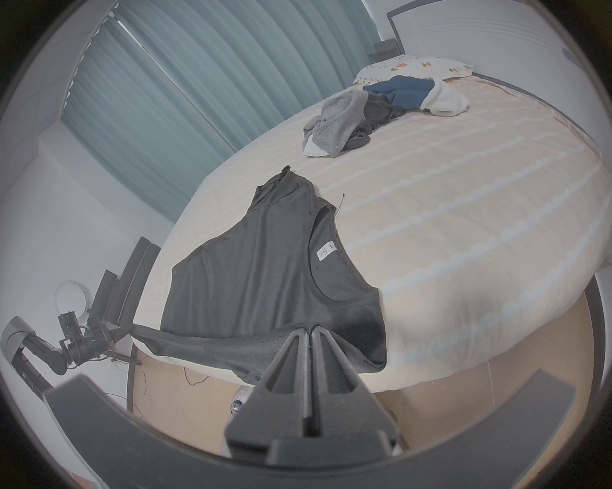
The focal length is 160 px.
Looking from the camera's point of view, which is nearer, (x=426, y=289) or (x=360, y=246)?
(x=426, y=289)

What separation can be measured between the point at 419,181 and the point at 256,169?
1.967 feet

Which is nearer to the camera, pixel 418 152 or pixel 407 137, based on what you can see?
pixel 418 152

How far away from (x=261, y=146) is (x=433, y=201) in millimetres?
967

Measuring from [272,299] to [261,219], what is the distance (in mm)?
198

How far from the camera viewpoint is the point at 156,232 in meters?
1.956

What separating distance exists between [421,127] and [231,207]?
61.5cm

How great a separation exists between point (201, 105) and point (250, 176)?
1.344 metres

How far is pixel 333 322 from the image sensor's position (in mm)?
184

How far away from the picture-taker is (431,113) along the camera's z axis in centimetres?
30.2

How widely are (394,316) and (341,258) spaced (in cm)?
10.3

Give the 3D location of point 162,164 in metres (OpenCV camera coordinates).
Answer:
(-1.741, -0.976, 1.492)

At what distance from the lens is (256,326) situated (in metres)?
0.233

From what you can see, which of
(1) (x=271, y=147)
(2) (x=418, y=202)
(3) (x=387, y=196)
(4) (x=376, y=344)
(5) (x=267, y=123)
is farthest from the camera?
(5) (x=267, y=123)

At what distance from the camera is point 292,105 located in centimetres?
122.2

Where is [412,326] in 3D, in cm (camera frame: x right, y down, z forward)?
(11.1, 8.5, 14.3)

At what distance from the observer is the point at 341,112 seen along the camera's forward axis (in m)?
0.319

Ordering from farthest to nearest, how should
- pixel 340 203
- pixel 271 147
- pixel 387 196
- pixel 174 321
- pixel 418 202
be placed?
1. pixel 271 147
2. pixel 174 321
3. pixel 340 203
4. pixel 387 196
5. pixel 418 202

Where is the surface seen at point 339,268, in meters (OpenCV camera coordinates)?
(0.046, 0.033, 0.220)

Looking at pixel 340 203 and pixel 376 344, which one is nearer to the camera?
pixel 376 344

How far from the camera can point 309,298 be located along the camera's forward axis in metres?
0.218

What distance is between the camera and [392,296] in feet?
0.556

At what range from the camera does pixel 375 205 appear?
0.252 meters
